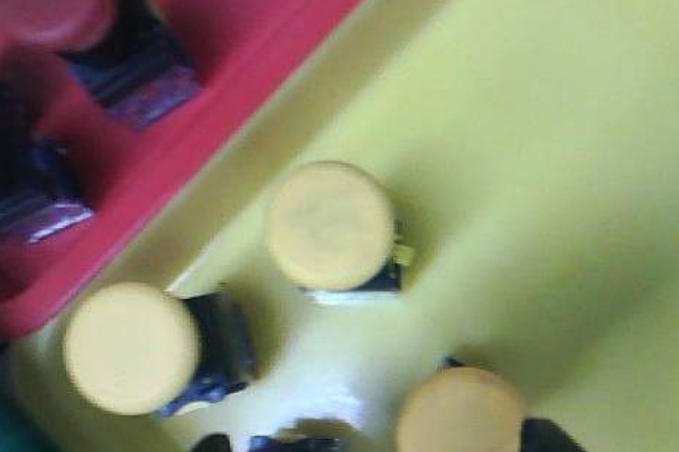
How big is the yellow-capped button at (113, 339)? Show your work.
Actual size ≈ 3.8 cm
Opposite edges: (70, 318), (190, 378)
Size in pixels = √((190 - 70)² + (378 - 318)²) = 134 px
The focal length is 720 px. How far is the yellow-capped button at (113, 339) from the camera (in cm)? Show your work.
Distance from the camera = focal length · actual size / size in pixels = 720 · 3.8 / 134 = 20.4 cm
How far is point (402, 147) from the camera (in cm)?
28.3
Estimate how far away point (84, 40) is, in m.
0.22
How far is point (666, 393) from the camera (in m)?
0.26
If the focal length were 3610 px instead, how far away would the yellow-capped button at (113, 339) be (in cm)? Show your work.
Distance from the camera = focal length · actual size / size in pixels = 3610 · 3.8 / 134 = 102.4 cm
